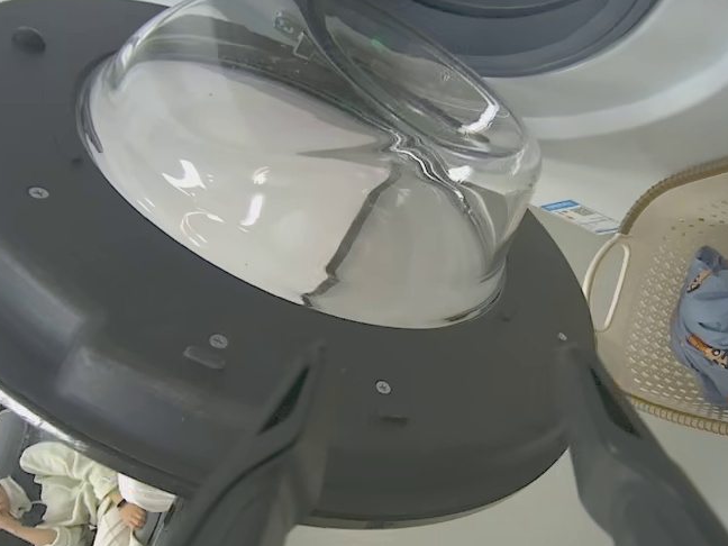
Report the depth value at the point at (667, 149). (in inches) Reply in plain English.
Its depth is about 18.5 inches.
How long would a straight line from the point at (581, 154) to the point at (667, 149) be? (in inches) Reply in plain English.
approx 3.4 inches
Work out how far the point at (571, 135) is from the camera's viewpoint. (in inches) Reply in plain English.
That's 20.0 inches.
From the camera's point of view, is the point at (566, 74) more than 8 inches away? (Y/N)
Y
Pick the farther one: the point at (569, 65) or the point at (581, 154). Reply in plain English.
The point at (581, 154) is more distant.
Length of the straight line joining the point at (571, 135) and the point at (566, 74)? (in inches) Reply in plain English.
It comes to 3.1 inches.
